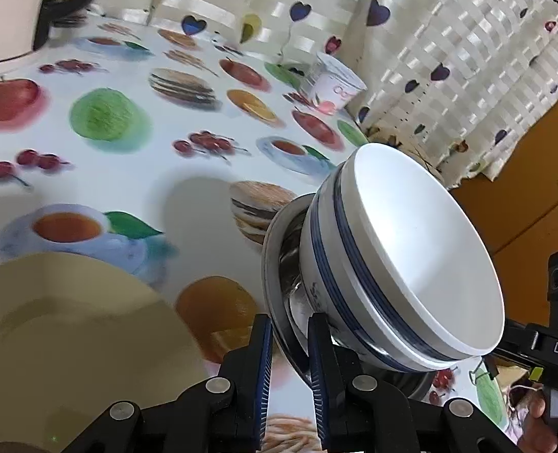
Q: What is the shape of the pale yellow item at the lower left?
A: It is round, although only part of it is in view.
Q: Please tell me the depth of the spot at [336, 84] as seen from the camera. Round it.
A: around 51 cm
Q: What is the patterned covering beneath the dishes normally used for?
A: It is normally used to cover and protect a table.
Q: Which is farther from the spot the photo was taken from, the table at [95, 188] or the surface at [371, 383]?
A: the table at [95, 188]
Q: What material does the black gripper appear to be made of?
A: Plastic and metal
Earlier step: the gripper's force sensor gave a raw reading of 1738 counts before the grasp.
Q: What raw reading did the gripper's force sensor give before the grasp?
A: The force sensor gave a raw reading of 1738 counts.
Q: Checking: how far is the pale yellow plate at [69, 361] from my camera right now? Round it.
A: around 13 cm
